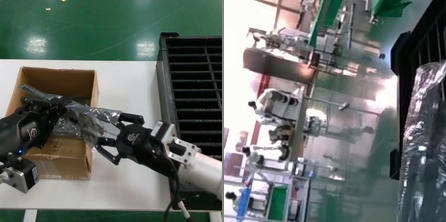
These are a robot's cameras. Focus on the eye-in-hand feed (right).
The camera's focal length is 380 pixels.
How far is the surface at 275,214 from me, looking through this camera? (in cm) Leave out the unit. 648.1
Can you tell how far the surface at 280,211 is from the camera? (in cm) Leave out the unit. 653.1
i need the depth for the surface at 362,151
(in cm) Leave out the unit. 449.4
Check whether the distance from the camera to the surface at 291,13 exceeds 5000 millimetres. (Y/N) Y
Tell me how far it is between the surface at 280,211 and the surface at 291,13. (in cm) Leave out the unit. 447.6
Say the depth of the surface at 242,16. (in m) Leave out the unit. 8.940
